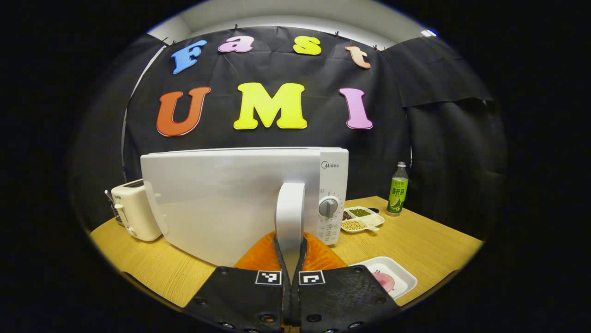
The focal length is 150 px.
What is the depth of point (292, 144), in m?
0.63
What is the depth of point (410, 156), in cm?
71.1
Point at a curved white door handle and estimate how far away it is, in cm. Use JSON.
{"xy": [290, 208], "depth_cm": 9.8}
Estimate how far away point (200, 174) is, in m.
0.11
